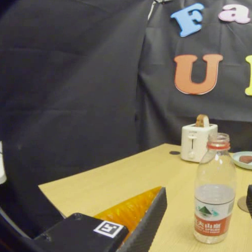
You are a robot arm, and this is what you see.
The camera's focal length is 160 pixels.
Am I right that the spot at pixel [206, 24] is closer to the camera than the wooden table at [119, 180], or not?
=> no
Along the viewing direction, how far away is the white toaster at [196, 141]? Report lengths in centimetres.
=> approx. 60.7 centimetres
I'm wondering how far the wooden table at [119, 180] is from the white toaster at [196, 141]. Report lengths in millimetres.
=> approx. 353 millimetres
